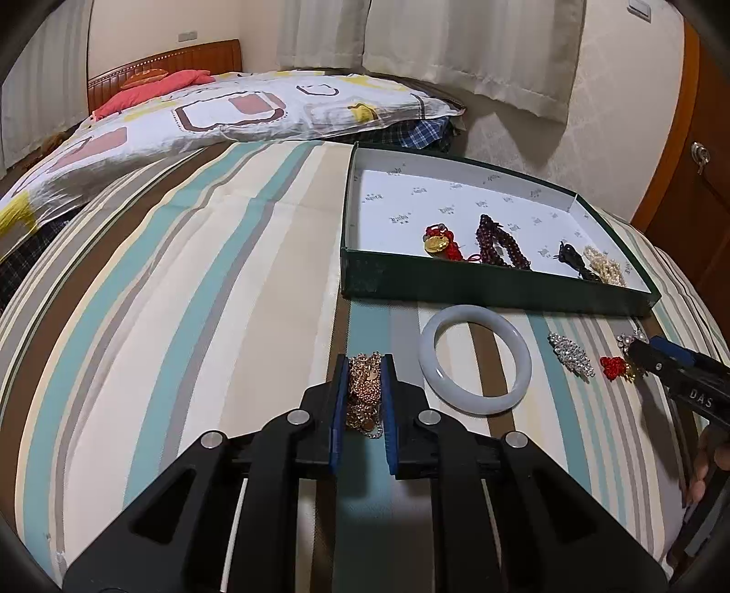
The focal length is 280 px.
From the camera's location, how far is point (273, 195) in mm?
250

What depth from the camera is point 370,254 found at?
0.477ft

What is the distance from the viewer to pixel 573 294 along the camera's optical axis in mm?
168

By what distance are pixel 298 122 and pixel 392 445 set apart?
655 millimetres

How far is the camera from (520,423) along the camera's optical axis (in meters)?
0.122

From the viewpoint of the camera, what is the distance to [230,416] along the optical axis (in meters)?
0.112

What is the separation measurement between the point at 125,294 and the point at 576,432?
312mm

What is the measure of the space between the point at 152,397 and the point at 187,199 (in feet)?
0.696

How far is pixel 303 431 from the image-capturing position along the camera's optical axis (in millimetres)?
72

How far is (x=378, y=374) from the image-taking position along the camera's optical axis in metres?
0.121

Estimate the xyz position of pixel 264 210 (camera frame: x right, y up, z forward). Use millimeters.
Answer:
(-89, 74, 229)

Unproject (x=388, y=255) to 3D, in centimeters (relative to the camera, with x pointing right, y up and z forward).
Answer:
(1.2, 2.0, 14.6)

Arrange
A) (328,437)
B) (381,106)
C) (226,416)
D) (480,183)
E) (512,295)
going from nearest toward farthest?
(328,437) → (226,416) → (512,295) → (480,183) → (381,106)

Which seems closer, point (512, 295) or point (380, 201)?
point (512, 295)

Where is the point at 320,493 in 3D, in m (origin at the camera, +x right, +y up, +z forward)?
(-0.019, -0.082, 0.094)

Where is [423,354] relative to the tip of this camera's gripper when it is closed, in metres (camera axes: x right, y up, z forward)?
(0.031, 0.003, 0.012)

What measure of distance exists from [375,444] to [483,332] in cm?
9.6

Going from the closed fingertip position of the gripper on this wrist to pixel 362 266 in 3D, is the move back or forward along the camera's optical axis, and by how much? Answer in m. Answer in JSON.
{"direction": "forward", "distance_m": 0.021}

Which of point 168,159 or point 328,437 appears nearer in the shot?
point 328,437

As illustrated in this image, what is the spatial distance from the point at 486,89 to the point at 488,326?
965 millimetres

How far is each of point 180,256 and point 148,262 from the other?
30mm

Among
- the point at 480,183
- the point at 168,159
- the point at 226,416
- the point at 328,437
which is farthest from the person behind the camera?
the point at 168,159

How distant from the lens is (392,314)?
0.166 meters

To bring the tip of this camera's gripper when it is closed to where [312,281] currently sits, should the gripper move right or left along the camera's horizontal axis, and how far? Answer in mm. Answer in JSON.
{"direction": "left", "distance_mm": 33}

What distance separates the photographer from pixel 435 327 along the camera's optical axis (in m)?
0.155

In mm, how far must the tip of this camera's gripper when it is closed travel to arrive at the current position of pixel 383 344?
24
